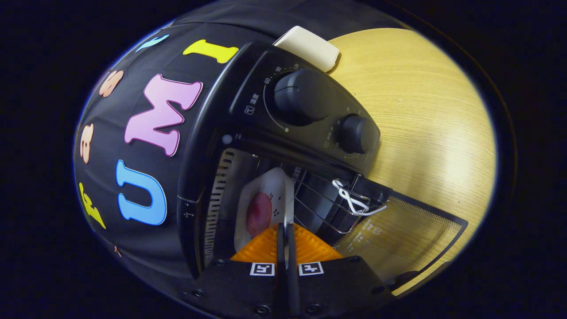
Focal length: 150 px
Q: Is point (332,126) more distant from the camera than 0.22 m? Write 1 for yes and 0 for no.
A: 0
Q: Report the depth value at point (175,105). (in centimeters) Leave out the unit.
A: 42.6
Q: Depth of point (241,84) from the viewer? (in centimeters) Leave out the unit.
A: 6.1
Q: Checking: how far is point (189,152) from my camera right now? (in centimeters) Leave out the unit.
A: 6.0
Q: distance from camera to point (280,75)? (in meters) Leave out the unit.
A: 0.070
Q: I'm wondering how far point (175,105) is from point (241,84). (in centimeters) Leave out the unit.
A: 63.1
